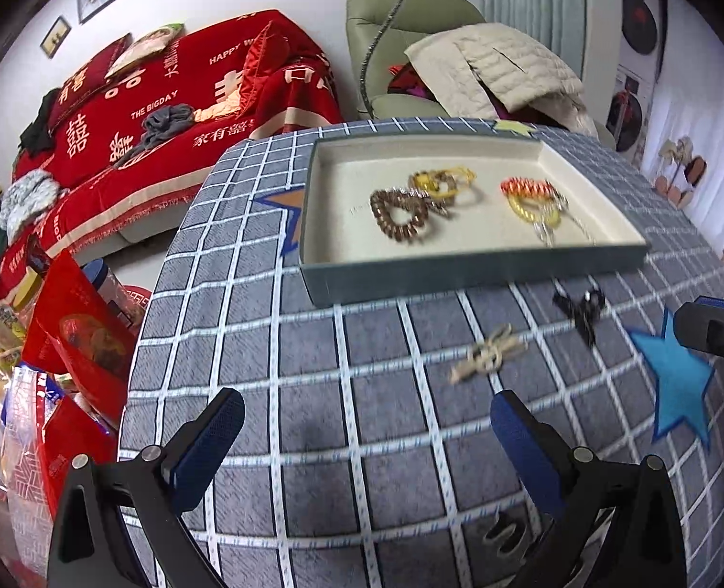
In this picture, how far from the camera is the spot at pixel column 279, row 499 (cm)? Leave out the unit. 11.1
Is it more than 27 cm from the camera to the spot at pixel column 269, row 430? no
What is the distance between the spot at pixel column 583, row 199 and the spot at pixel column 277, row 321, measured point to point (cm)? Leave out the unit. 33.0
When you look at this picture and think about how far things are from the camera, which would you say is nearer, the spot at pixel column 492, row 160 or the spot at pixel column 426, row 58? spot at pixel column 492, row 160
For this image, is the camera closer to the spot at pixel column 277, row 321 or not, when compared with the spot at pixel column 583, row 199? yes
Depth to the spot at pixel column 561, row 183, please. (Unit: cm) Leave out the unit. 27.9
